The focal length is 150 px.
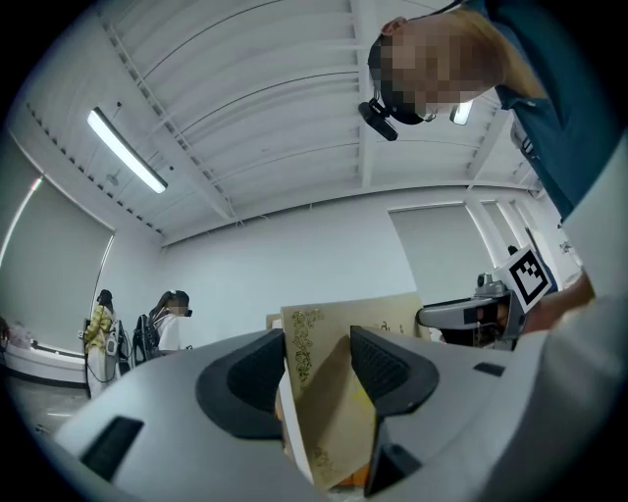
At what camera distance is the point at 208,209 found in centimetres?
192.2

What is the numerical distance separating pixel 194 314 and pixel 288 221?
181.2 centimetres

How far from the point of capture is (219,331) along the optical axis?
1.43 metres

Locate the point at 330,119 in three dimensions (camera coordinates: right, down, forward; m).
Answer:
(0.139, -1.271, 1.109)

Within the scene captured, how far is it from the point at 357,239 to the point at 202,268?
2202 millimetres

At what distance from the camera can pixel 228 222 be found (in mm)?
1958

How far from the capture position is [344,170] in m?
1.65

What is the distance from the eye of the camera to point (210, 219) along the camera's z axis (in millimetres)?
2039

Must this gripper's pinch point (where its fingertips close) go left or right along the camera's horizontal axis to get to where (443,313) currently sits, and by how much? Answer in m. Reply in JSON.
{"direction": "right", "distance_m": 0.145}

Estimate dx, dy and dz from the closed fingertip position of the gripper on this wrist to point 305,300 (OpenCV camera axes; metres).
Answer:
(-0.107, 0.423, 1.339)

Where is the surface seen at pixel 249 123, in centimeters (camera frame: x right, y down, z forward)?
(-61.2, -121.7, 104.3)

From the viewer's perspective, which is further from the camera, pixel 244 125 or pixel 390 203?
pixel 390 203

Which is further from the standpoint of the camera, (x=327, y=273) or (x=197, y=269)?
(x=197, y=269)

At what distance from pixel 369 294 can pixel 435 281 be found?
80.7cm

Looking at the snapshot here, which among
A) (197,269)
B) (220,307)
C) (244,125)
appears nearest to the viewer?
(244,125)

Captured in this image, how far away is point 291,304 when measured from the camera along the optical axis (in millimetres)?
1454

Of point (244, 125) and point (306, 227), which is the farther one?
point (306, 227)

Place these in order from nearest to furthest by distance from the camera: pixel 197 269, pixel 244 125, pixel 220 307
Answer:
pixel 244 125 < pixel 220 307 < pixel 197 269

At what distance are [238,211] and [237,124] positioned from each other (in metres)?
1.18

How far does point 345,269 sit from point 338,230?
485 millimetres

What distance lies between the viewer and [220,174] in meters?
1.47

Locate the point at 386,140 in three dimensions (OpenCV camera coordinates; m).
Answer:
(0.769, -1.231, 1.291)

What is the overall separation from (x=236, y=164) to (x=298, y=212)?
0.97 meters

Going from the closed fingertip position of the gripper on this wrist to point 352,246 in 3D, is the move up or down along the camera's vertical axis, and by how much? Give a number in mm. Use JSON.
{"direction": "up", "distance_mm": 129}

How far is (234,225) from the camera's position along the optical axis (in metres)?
2.13

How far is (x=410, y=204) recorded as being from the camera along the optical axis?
173.4 cm

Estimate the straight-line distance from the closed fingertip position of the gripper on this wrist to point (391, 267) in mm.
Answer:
1532
